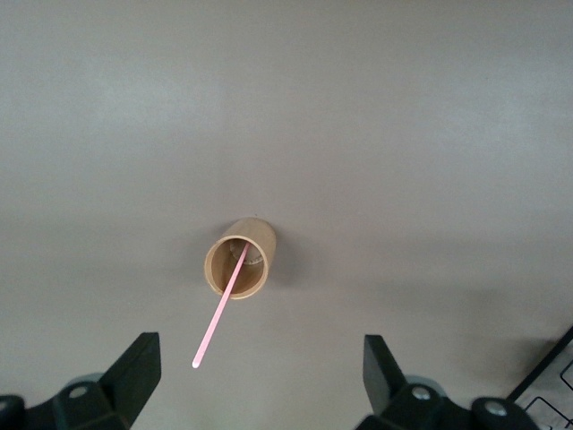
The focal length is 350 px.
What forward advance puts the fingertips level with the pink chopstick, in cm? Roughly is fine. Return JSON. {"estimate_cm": 21}
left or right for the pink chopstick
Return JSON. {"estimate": "left"}
